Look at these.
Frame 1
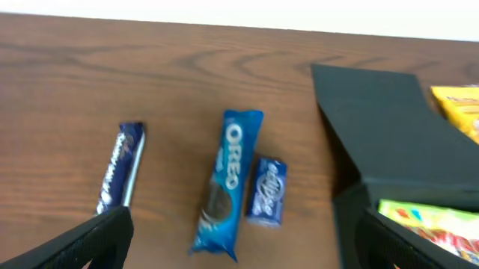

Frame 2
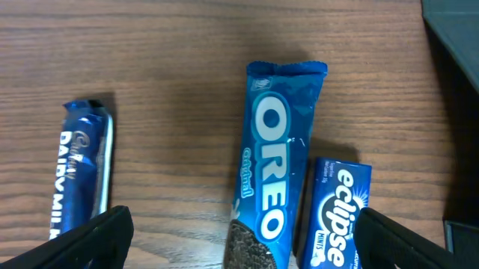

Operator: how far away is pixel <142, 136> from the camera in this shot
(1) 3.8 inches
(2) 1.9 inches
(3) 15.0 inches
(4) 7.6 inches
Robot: (4)
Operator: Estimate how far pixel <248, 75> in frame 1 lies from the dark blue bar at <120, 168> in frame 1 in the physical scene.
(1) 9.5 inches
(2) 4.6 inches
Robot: (1)
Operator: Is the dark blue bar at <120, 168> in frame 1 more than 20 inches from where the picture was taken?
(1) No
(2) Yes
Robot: (1)
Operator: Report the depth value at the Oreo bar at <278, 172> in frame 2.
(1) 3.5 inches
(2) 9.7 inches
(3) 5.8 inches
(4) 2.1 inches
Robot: (3)
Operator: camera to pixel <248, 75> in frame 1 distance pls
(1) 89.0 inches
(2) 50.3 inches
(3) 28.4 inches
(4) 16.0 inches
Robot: (4)
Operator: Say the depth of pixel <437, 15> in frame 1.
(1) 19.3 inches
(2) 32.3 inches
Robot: (1)
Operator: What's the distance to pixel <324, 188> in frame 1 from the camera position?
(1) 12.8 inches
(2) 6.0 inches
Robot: (1)
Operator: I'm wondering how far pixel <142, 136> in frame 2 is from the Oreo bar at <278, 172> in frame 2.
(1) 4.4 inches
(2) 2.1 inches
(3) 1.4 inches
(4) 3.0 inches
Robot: (1)
